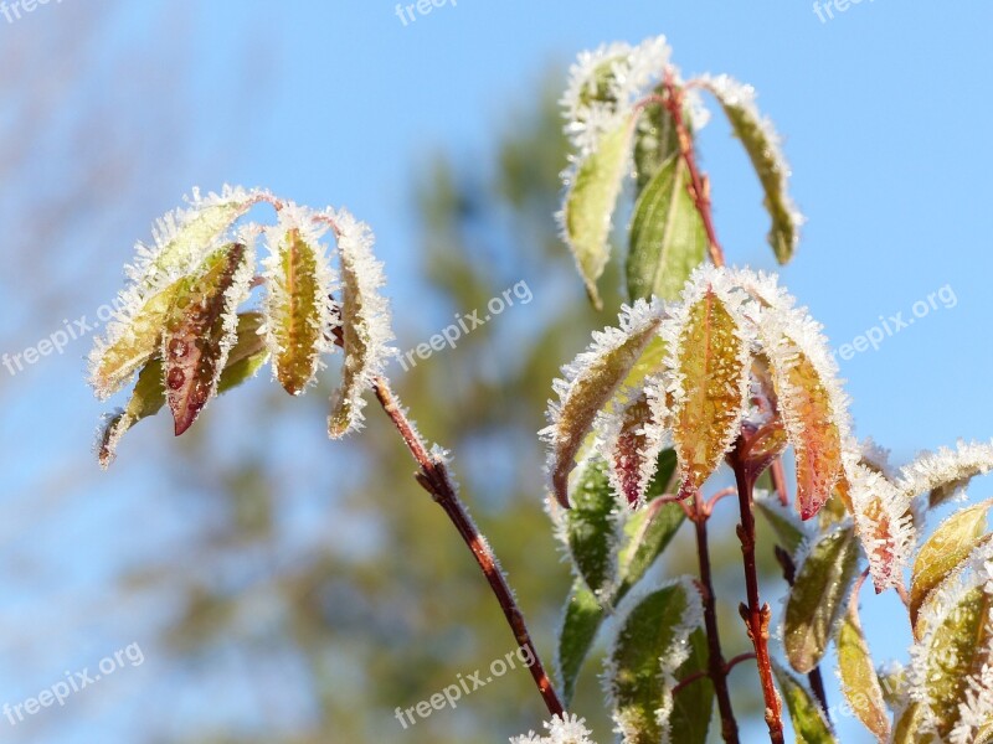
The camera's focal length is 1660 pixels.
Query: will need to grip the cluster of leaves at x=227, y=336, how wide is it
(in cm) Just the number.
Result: 5.6
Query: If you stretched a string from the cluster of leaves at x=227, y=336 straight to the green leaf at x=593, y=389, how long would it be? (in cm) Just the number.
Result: 6.8
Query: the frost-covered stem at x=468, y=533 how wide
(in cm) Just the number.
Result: 0.3
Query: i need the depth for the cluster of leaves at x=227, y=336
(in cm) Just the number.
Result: 30.4
